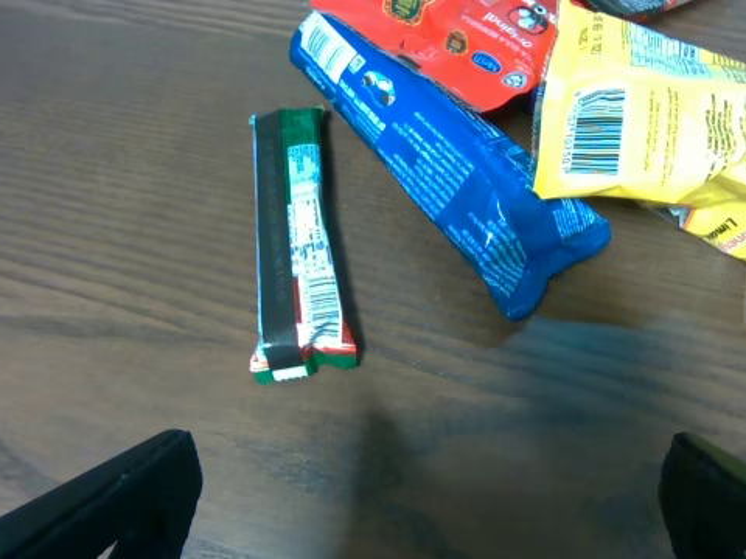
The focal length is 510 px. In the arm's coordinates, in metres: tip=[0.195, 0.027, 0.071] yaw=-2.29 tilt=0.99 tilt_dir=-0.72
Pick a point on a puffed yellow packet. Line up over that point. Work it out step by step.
Puffed yellow packet: pixel (676, 131)
Spot straight below the gripper: (423, 510)
Error right in the image ≈ 0.089 m
Error up in the image ≈ 0.118 m
Image right, in the arm's axes = (cos(yaw), sin(yaw)) = (cos(-2.29), sin(-2.29)) = (-0.659, -0.752)
Image up, in the arm's axes = (-sin(yaw), cos(yaw)) = (0.752, -0.659)
Move = error right × image right + error up × image up = 0.089 × (-0.659, -0.752) + 0.118 × (0.752, -0.659) = (0.030, -0.145) m
Goal = tip + move = (0.195, 0.027) + (0.030, -0.145) = (0.225, -0.118) m
Distance to move = √(0.030² + (-0.145)²) = 0.148 m
Lined up to begin with (within 0.02 m)? 0.148 ≥ 0.02, so no
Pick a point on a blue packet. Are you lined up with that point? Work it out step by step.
Blue packet: pixel (521, 235)
Spot straight below the gripper: (423, 510)
Error right in the image ≈ 0.035 m
Error up in the image ≈ 0.089 m
Image right, in the arm's axes = (cos(yaw), sin(yaw)) = (cos(-2.29), sin(-2.29)) = (-0.659, -0.752)
Image up, in the arm's axes = (-sin(yaw), cos(yaw)) = (0.752, -0.659)
Move = error right × image right + error up × image up = 0.035 × (-0.659, -0.752) + 0.089 × (0.752, -0.659) = (0.044, -0.085) m
Goal = tip + move = (0.195, 0.027) + (0.044, -0.085) = (0.239, -0.058) m
Distance to move = √(0.044² + (-0.085)²) = 0.096 m
Lined up (within 0.02 m)? 0.096 ≥ 0.02, so no
